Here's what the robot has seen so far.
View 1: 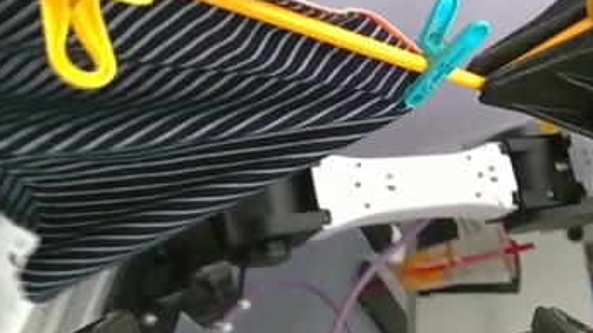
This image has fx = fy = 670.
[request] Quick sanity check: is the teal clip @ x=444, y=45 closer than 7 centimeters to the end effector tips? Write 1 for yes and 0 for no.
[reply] 0
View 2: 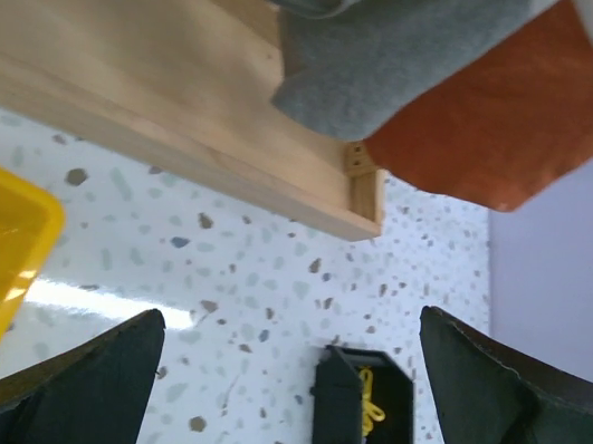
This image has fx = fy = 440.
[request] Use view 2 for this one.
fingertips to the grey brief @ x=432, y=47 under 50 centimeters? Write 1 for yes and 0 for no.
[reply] 1
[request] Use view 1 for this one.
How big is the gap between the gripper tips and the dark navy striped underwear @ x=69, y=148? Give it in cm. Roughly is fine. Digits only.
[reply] 19
